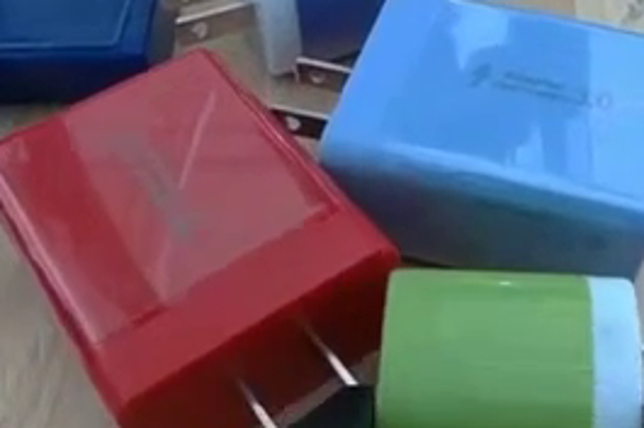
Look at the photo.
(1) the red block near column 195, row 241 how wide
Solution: 4.3 centimeters
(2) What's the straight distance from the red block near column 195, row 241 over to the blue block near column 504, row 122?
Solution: 5.1 centimeters
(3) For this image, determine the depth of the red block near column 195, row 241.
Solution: 11.2 centimeters
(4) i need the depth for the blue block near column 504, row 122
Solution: 12.6 centimeters
